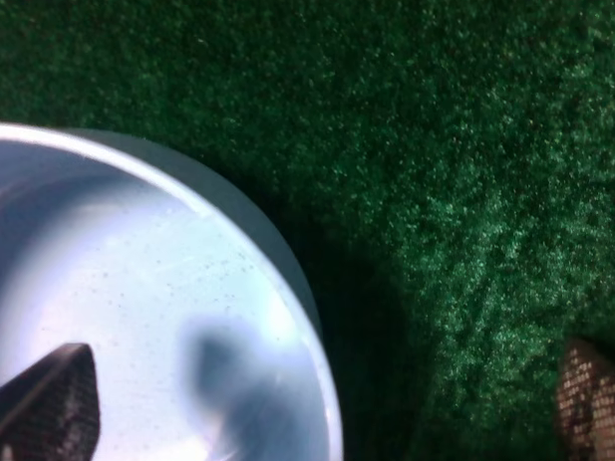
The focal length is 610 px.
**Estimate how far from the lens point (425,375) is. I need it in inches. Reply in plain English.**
Point (425,375) sits about 6.6 inches away.

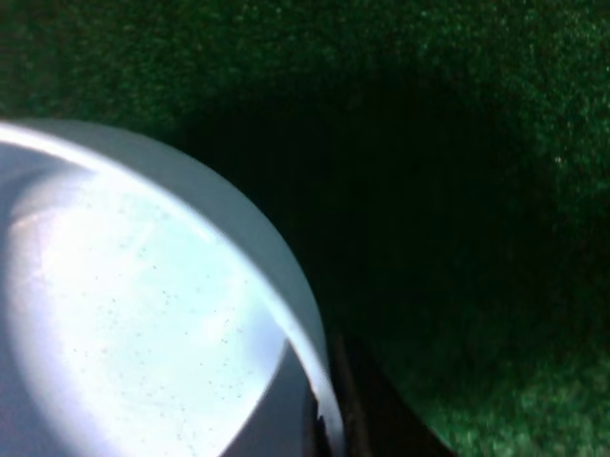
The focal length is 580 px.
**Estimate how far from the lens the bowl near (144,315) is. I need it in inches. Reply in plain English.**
The bowl near (144,315) sits about 5.8 inches away.

